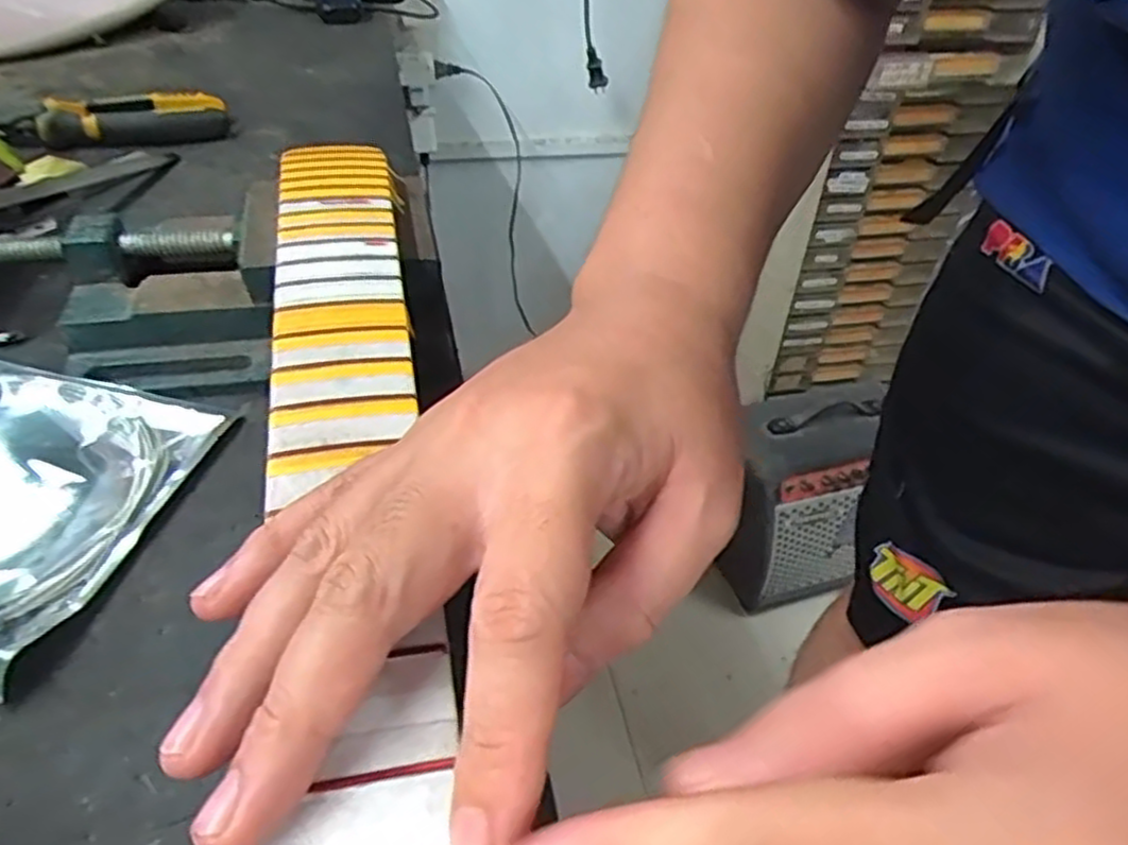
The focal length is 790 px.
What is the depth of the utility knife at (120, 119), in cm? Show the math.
Edges: (35, 124), (230, 116)
True size parallel to the image plane ~ 14.3 cm
Size in the image = sqrt((230 - 35)**2 + (124 - 116)**2) = 195 px
Depth = focal length * true size / size in the image = 790 * 14.3 / 195 = 57.9 cm
